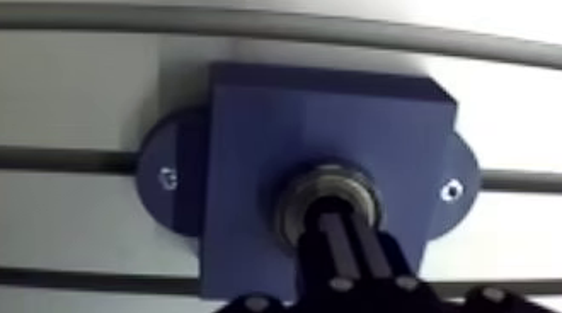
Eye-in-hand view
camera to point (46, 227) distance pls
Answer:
224mm
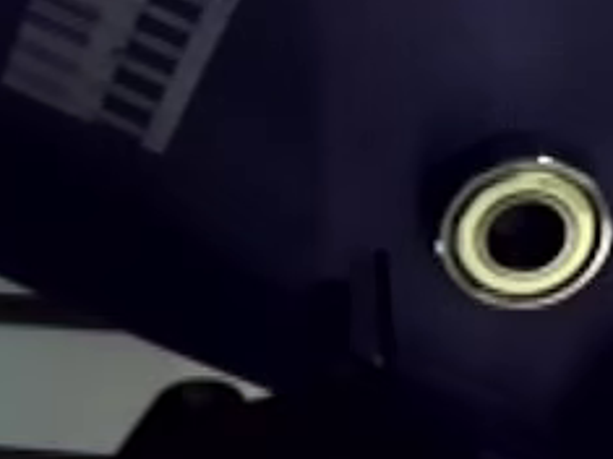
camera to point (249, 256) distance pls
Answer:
209mm
